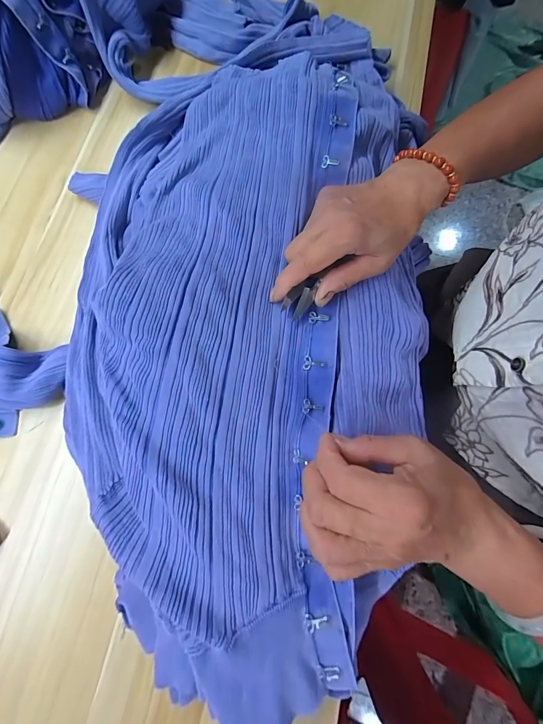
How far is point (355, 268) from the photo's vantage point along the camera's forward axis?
27.7 centimetres

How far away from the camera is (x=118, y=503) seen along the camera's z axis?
279 millimetres

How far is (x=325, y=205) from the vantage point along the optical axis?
0.861 ft

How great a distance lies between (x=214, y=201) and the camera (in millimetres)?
281

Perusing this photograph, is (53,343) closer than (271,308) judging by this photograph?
No

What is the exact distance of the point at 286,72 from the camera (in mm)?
289

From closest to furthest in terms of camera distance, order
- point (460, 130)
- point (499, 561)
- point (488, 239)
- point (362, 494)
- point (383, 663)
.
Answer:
1. point (362, 494)
2. point (499, 561)
3. point (460, 130)
4. point (383, 663)
5. point (488, 239)

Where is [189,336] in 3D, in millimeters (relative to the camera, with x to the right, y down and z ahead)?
(-64, -23, 265)

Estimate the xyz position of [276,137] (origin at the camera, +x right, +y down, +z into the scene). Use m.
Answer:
(0.005, -0.213, 0.288)

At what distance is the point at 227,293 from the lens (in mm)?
275

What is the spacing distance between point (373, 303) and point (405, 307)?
0.101 ft

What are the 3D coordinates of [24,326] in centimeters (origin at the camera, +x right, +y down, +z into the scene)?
(-27.3, -4.4, 36.7)

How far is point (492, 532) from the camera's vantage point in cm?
24.8

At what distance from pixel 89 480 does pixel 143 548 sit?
0.069m

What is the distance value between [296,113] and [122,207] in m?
0.204

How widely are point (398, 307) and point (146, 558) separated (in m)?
0.276

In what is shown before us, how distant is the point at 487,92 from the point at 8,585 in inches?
70.39

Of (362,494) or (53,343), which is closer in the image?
(362,494)

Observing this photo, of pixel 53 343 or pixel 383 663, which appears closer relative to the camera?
pixel 53 343

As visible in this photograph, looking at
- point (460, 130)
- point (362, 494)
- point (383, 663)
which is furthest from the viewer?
point (383, 663)

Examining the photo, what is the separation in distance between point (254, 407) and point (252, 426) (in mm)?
15

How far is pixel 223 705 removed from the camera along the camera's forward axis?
0.273m

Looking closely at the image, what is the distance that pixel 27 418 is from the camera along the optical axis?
0.359m
